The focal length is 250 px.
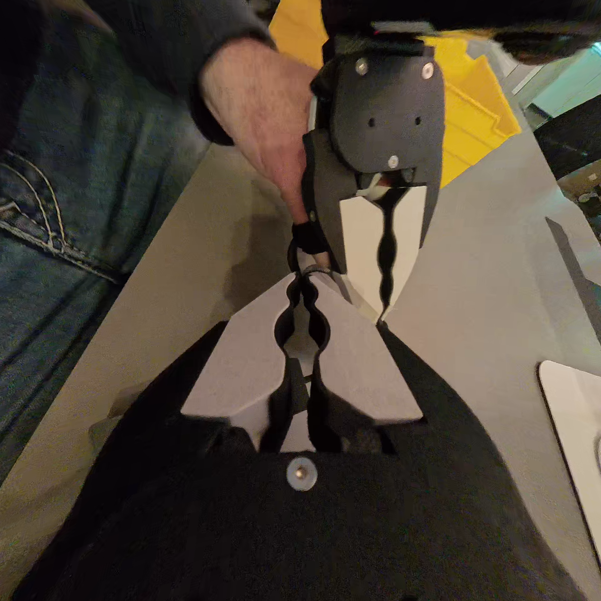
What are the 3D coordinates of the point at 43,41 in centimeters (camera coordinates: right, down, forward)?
(-19.0, -19.1, 18.6)

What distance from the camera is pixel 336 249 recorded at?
0.451 ft

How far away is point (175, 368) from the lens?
7.6 centimetres

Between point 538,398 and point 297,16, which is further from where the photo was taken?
point 538,398

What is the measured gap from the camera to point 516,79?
363.1 centimetres

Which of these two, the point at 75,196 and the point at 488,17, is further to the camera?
the point at 75,196

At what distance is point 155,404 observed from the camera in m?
0.07

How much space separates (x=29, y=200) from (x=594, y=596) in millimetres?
498

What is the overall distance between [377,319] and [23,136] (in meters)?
0.26

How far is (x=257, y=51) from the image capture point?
139 mm

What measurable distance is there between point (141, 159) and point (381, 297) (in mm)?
236

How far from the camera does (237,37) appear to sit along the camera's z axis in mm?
139

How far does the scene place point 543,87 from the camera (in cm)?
352.6

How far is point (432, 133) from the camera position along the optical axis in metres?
0.14

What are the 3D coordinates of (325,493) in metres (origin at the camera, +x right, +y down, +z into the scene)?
(0.005, 0.036, 0.047)

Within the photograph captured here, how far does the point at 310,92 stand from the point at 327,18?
0.094 feet

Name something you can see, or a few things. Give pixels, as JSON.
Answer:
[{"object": "yellow bin", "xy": [471, 97]}]

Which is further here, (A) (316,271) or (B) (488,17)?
(A) (316,271)
